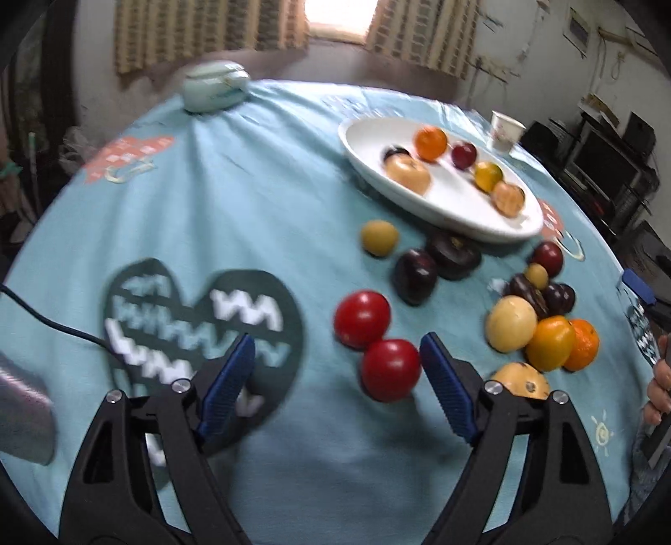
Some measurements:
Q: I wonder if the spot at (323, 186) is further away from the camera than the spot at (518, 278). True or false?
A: True
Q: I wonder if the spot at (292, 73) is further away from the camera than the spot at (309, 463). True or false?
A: True
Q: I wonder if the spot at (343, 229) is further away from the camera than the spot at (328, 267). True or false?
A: True
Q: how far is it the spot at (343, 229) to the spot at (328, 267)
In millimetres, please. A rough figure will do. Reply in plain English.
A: The spot at (328, 267) lies at a distance from the spot at (343, 229) of about 42 mm.
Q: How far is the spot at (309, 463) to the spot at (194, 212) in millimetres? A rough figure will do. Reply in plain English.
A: As the crow flies, the spot at (309, 463) to the spot at (194, 212) is 197 mm.
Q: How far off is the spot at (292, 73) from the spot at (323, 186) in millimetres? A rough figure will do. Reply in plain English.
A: The distance from the spot at (323, 186) to the spot at (292, 73) is 969 mm.
